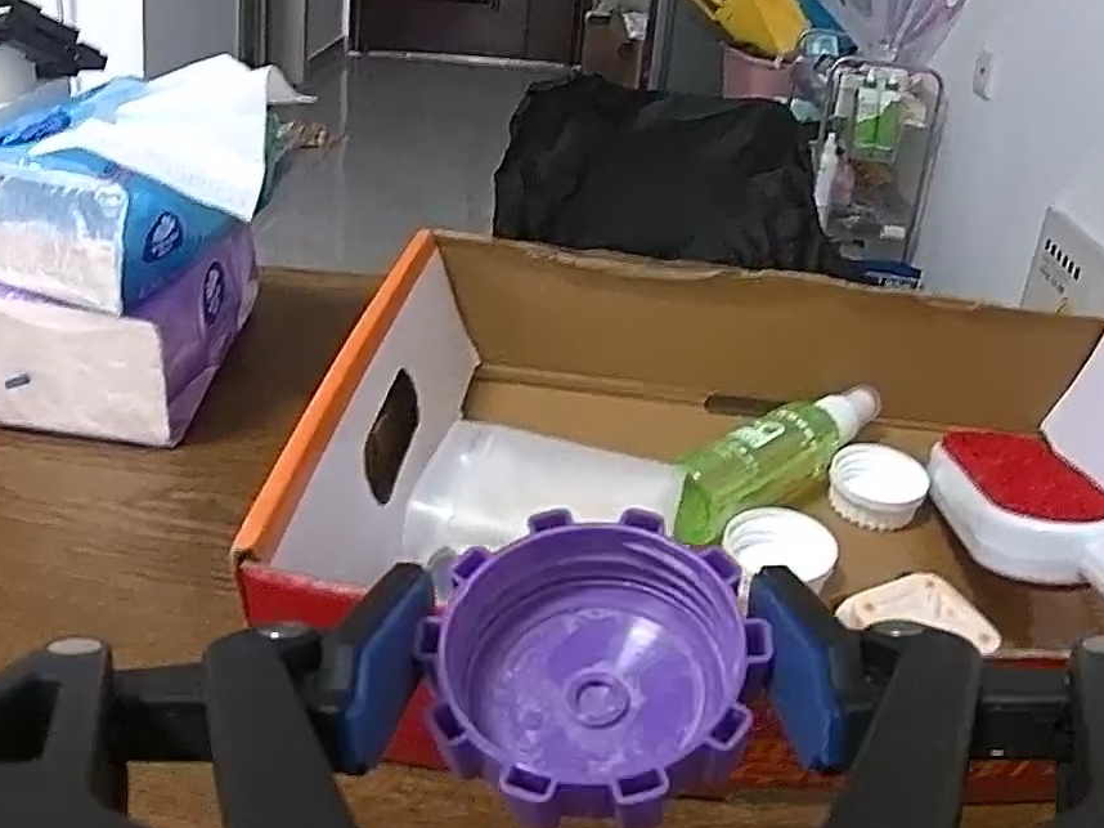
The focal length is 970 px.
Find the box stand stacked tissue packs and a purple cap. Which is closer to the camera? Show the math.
Box stand stacked tissue packs: at (101, 294), depth ≈ 33.5 cm
Purple cap: at (588, 667), depth ≈ 14.7 cm
Compare the depths: 14.7 < 33.5
Closer to the camera: purple cap
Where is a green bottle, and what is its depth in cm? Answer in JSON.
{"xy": [762, 455], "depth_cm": 36.1}
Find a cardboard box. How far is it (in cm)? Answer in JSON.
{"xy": [333, 447], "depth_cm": 28.4}
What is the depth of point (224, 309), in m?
0.430
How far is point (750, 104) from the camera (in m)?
1.490
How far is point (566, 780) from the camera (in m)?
0.121
